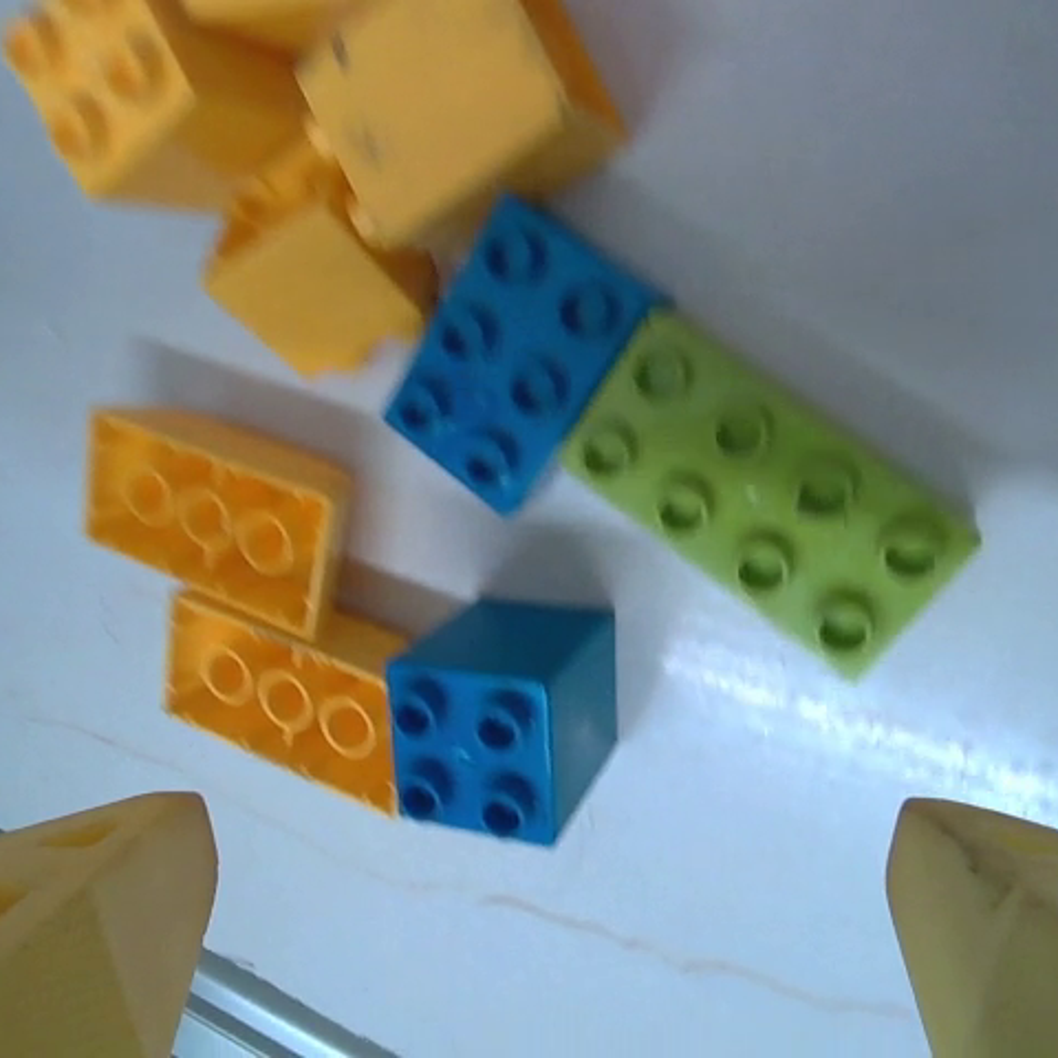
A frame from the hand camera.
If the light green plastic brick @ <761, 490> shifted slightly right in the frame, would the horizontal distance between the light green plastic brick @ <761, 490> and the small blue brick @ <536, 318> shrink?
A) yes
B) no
B
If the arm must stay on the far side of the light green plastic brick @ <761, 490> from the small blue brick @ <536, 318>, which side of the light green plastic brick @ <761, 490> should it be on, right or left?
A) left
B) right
B
